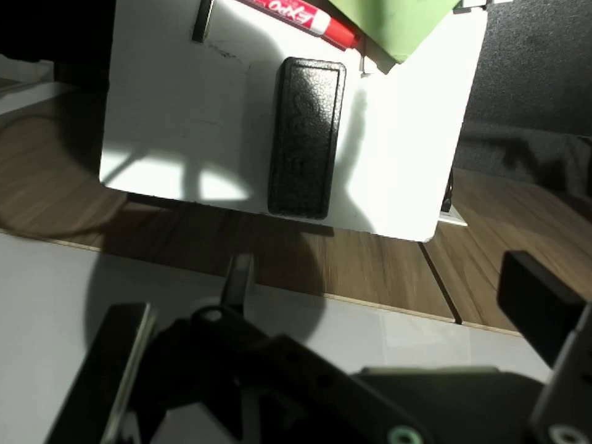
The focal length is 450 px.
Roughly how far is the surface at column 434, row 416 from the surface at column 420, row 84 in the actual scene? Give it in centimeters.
34 centimeters
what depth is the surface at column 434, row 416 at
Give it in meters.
0.08 meters
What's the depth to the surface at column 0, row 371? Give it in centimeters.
41 centimeters
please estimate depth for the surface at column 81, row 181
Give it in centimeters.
79 centimeters
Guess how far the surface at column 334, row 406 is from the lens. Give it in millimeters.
75 millimeters
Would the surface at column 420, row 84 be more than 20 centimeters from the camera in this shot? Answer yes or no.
yes
